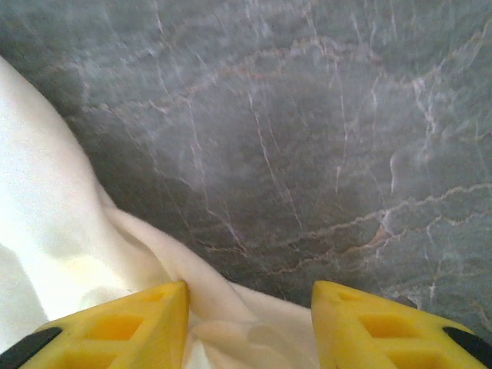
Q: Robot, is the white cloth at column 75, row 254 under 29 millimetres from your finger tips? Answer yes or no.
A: No.
